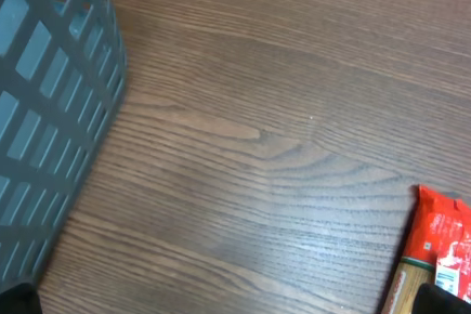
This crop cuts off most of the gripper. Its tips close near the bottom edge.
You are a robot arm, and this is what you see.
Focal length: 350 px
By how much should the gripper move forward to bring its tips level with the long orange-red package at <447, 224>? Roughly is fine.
16 cm
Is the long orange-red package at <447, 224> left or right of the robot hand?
right
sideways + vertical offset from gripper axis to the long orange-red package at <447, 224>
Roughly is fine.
18 cm to the right; 8 cm down
